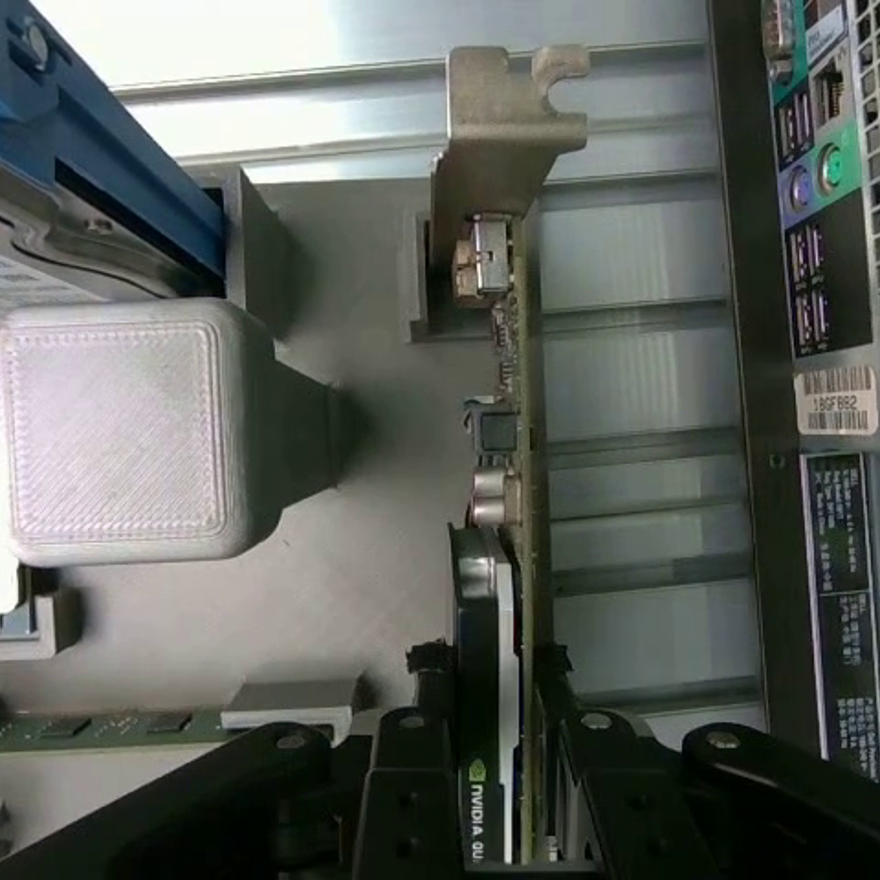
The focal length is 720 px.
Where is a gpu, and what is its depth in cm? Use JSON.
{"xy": [514, 552], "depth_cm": 15.2}
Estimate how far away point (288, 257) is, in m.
0.215
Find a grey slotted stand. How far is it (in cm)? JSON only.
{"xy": [420, 275], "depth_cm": 17.7}
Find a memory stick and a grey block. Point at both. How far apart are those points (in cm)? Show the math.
Memory stick: at (54, 728), depth ≈ 20.2 cm
Grey block: at (127, 431), depth ≈ 7.7 cm
Difference across the image ≈ 11.2 cm
Depth difference = 20.2 - 7.7 = 12.5 cm
Total distance = √(difference across the image² + depth difference²) = √(11.2² + 12.5²) = 16.8 cm
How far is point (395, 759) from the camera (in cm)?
9.5
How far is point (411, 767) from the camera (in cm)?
9.2
